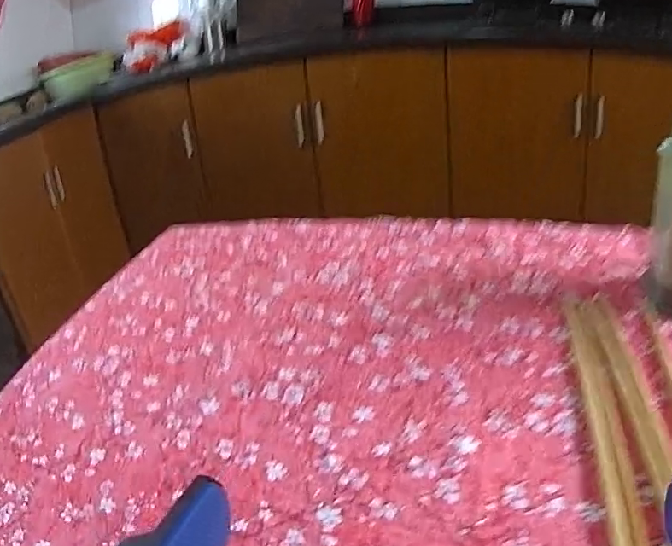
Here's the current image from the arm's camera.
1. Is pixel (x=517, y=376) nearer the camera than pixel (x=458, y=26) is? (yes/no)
yes
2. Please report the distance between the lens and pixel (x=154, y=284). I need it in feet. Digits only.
1.5
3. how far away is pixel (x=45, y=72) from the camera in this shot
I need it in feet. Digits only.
6.1
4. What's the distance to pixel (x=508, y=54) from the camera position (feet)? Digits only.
4.1
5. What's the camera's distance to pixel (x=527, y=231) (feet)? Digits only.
1.4
